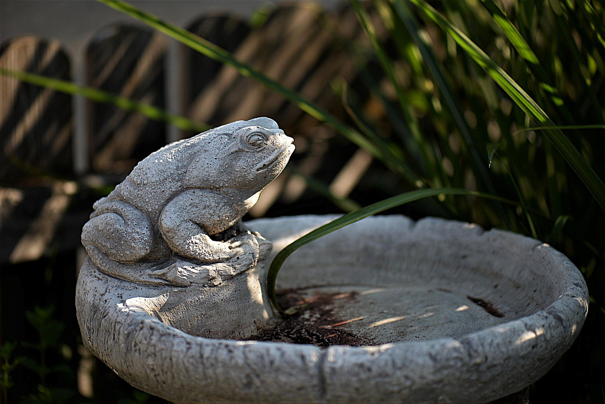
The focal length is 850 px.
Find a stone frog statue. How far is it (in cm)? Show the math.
Location: (189, 208)
Opposite edges: (100, 269), (290, 137)
Size in pixels = √((290 - 100)² + (269 - 137)²) = 231 px
Physical size ≈ 17.0 cm
Distance = focal length × physical size / size in pixels = 850 × 17.0 / 231 = 62.6 cm
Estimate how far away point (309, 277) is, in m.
0.778
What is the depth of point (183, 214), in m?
0.614
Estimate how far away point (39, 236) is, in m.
0.877
